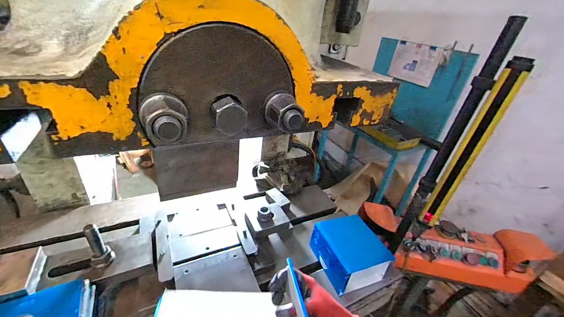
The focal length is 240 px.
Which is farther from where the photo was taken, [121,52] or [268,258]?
[268,258]

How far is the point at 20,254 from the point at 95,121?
18.51 inches

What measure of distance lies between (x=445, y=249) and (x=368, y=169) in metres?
1.296

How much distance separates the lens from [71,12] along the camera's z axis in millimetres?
191

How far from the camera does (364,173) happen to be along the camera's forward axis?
6.948ft

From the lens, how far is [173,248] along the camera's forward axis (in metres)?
0.524

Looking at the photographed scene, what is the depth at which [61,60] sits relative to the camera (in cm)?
18.5

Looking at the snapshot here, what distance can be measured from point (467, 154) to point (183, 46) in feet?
1.731

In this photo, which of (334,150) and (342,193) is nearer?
(342,193)

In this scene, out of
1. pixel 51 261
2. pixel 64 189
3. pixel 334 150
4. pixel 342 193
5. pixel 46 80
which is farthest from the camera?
pixel 334 150

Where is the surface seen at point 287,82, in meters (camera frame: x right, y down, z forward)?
(0.006, -0.079, 0.249)

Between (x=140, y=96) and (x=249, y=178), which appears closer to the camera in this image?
(x=140, y=96)

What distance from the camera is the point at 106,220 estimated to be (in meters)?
0.640

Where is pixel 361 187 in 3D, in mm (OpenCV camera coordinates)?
(659, 242, 1989)

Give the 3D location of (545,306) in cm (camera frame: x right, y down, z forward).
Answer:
(129.2, 72.7, 118.1)

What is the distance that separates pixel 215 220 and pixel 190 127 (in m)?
0.436

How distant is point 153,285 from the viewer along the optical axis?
0.498 m

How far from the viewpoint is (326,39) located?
504 millimetres

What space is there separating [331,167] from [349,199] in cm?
68.9

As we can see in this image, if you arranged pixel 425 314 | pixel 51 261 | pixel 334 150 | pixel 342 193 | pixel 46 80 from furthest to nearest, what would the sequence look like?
1. pixel 334 150
2. pixel 342 193
3. pixel 425 314
4. pixel 51 261
5. pixel 46 80

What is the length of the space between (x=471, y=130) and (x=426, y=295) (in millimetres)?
1535

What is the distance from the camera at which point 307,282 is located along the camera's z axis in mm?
431

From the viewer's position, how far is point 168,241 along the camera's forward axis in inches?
21.14
